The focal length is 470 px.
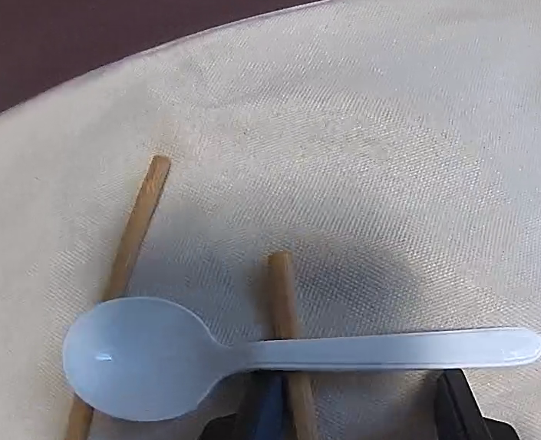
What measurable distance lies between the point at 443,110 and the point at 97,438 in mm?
149

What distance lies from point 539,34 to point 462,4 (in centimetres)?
3.3

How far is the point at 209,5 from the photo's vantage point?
0.157 meters

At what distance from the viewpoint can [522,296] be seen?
122 millimetres

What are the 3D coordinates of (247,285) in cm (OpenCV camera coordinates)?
(-0.7, 1.8, 13.2)

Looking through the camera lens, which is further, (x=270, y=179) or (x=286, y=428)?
(x=270, y=179)

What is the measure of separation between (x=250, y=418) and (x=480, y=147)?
0.354 ft

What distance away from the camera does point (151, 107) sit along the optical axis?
0.157m

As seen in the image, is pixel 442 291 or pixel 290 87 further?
pixel 290 87

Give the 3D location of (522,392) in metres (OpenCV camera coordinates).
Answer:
(0.069, 0.048, 0.112)

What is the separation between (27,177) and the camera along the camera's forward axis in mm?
153

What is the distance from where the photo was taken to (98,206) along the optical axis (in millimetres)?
145

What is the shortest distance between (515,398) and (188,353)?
0.301 ft

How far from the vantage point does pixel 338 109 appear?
15.0 centimetres

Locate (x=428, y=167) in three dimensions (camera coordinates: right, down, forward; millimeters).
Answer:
(48, -17, 139)

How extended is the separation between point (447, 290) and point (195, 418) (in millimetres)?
79

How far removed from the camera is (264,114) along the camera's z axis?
151 mm

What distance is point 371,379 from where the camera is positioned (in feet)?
0.390

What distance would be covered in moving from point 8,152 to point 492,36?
18.7 cm

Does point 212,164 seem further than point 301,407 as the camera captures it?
Yes

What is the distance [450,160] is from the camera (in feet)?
0.457
